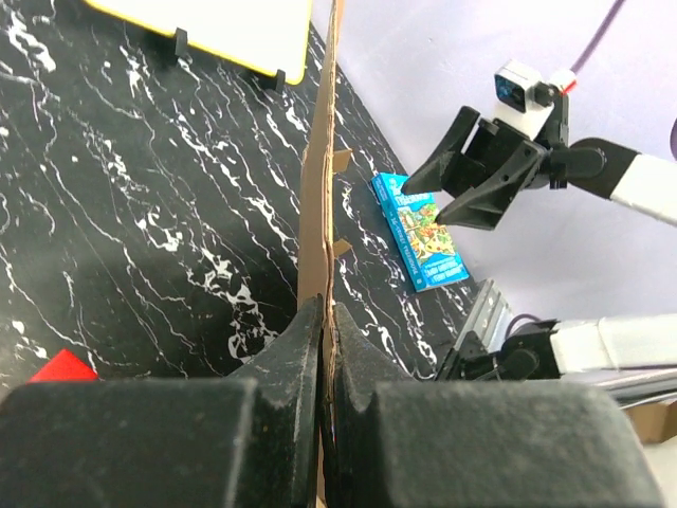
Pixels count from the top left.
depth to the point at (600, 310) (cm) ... 76.6
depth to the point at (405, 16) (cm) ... 74.3
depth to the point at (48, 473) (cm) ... 2.9
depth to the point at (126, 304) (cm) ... 32.2
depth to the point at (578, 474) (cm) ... 2.9
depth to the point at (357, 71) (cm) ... 82.2
